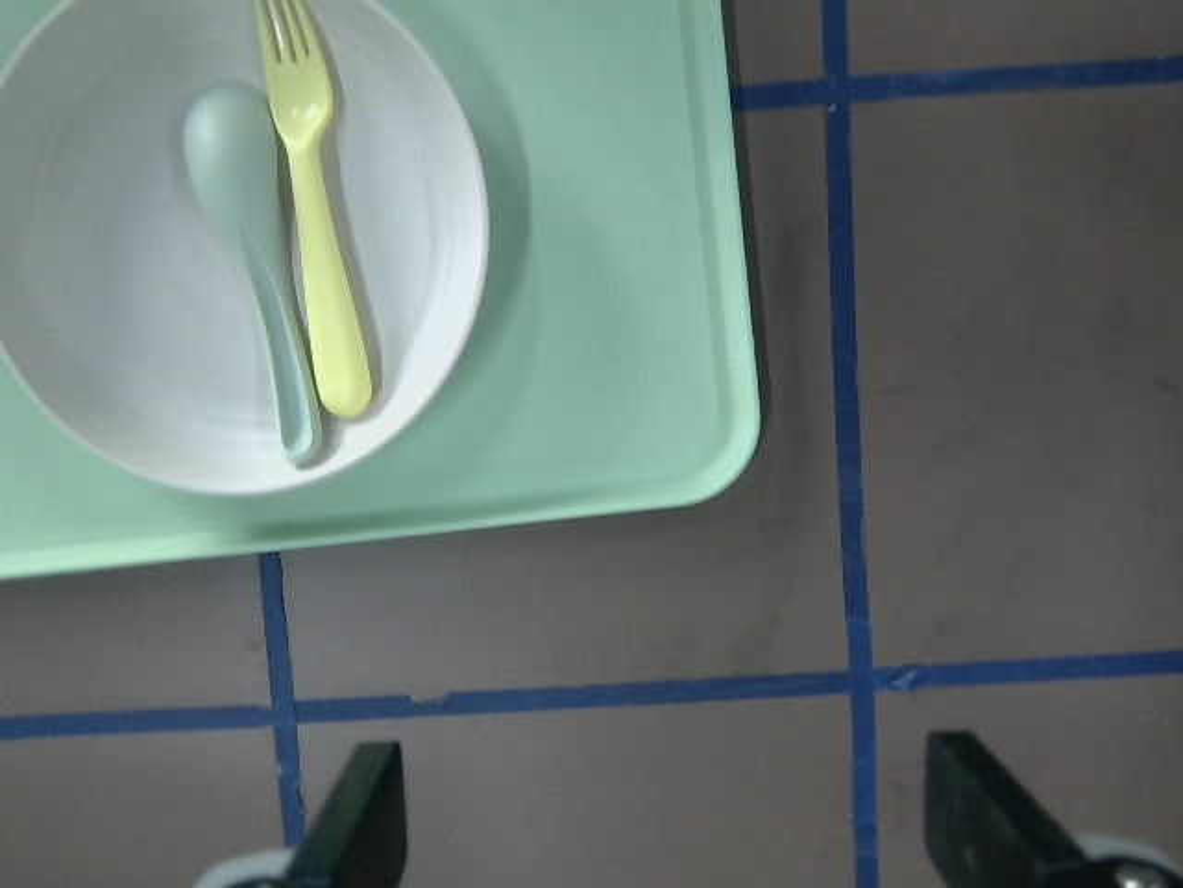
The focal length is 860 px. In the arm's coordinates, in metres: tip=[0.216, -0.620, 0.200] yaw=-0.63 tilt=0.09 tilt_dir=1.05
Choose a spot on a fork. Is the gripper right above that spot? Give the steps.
Fork: at (292, 56)
Going straight down, the gripper lands at: (634, 580)
Offset right in the image ≈ -0.127 m
Offset up in the image ≈ 0.208 m
Image right, in the arm's axes = (cos(yaw), sin(yaw)) = (cos(-0.63), sin(-0.63)) = (0.808, -0.589)
Image up, in the arm's axes = (-sin(yaw), cos(yaw)) = (0.589, 0.808)
Move = offset right × image right + offset up × image up = -0.127 × (0.808, -0.589) + 0.208 × (0.589, 0.808) = (0.020, 0.243) m
New position = tip + move = (0.216, -0.620) + (0.020, 0.243) = (0.236, -0.377) m
Length of the move = √(0.020² + 0.243²) = 0.244 m
Lined up (within 0.02 m)? 0.244 ≥ 0.02, so no
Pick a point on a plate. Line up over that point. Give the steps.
Plate: at (130, 315)
Going straight down, the gripper lands at: (634, 580)
Offset right in the image ≈ -0.199 m
Offset up in the image ≈ 0.112 m
Image right, in the arm's axes = (cos(yaw), sin(yaw)) = (cos(-0.63), sin(-0.63)) = (0.808, -0.589)
Image up, in the arm's axes = (-sin(yaw), cos(yaw)) = (0.589, 0.808)
Move = offset right × image right + offset up × image up = -0.199 × (0.808, -0.589) + 0.112 × (0.589, 0.808) = (-0.095, 0.208) m
New position = tip + move = (0.216, -0.620) + (-0.095, 0.208) = (0.121, -0.412) m
Length of the move = √((-0.095)² + 0.208²) = 0.229 m
Lined up already (within 0.02 m)? 0.229 ≥ 0.02, so no
